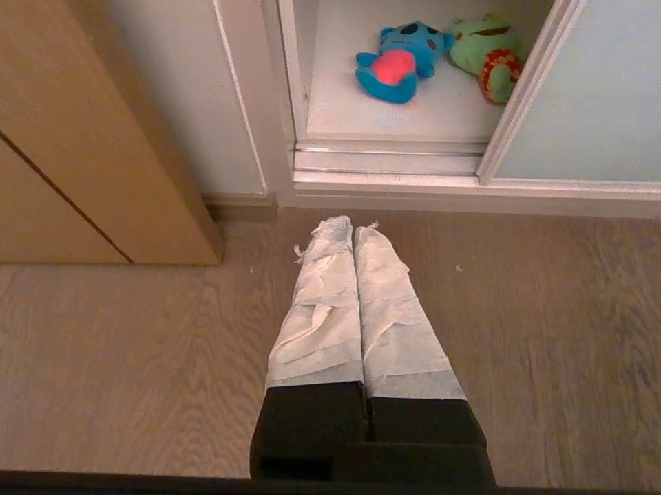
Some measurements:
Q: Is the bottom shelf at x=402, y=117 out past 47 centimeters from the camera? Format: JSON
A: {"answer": true}
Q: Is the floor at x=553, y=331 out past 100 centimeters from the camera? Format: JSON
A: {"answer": false}
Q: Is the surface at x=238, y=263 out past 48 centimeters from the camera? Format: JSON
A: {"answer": true}
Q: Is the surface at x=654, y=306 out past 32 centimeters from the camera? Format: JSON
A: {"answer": true}
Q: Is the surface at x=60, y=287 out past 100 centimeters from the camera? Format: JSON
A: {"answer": false}
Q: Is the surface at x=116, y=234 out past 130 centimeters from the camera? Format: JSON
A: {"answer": false}
